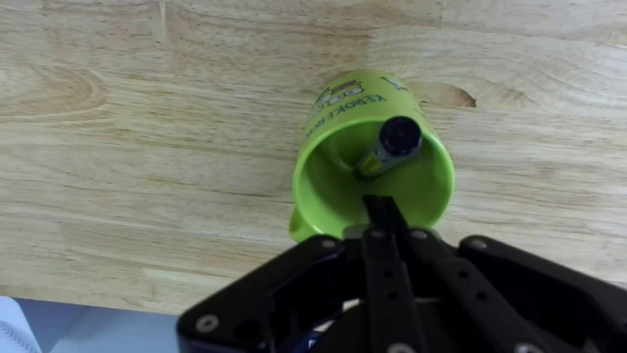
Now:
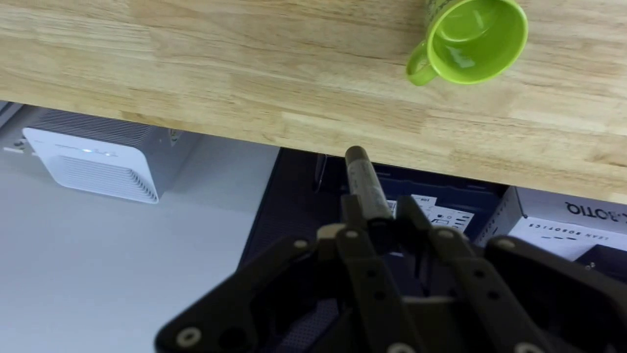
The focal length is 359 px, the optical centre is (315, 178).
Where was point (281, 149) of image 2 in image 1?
hidden
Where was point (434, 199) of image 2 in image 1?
hidden
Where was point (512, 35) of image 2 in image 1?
[436, 171]
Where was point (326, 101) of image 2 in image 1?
[202, 253]
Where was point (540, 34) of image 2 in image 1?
[479, 158]
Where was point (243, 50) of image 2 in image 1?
[68, 191]
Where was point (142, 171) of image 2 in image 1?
[17, 324]
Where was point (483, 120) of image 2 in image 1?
hidden
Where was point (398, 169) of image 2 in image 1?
hidden
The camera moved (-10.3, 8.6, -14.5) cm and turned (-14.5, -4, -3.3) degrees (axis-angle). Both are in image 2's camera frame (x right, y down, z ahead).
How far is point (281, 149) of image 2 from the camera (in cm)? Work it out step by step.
Same point in image 1: hidden, so can't triangulate
Depth: about 127.7 cm
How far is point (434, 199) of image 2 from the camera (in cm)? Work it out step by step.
Same point in image 1: hidden, so can't triangulate
Depth: about 92.9 cm
